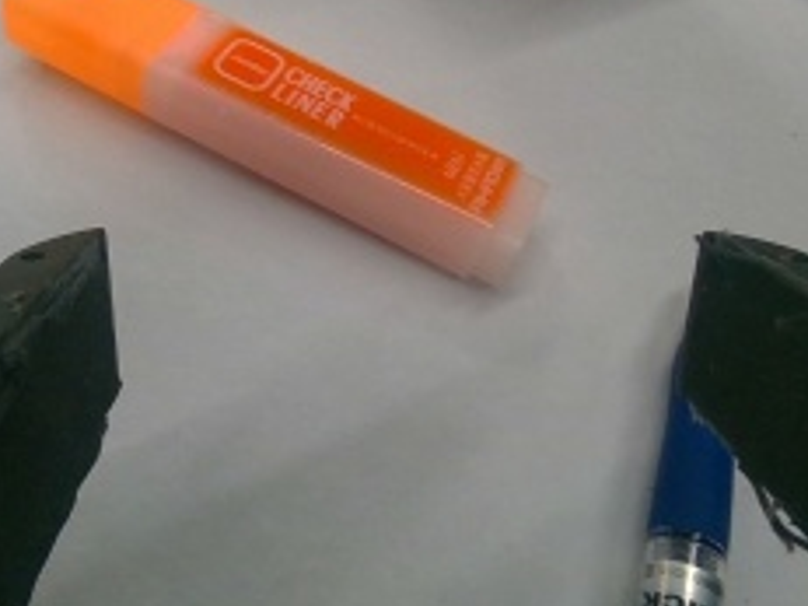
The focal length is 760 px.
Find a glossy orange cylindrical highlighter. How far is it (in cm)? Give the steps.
Position in the image: (243, 96)
Opposite edges: (241, 163), (296, 53)
Apparent size = √((296 - 241)² + (163 - 53)²) = 123 px
True size ≈ 2.5 cm
Depth = focal length · true size / apparent size = 760 · 2.5 / 123 = 15.4 cm
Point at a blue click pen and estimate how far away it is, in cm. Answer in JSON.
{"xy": [680, 604], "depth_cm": 11.1}
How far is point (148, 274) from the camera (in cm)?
14.0
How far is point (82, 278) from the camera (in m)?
0.09
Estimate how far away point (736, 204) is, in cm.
17.0
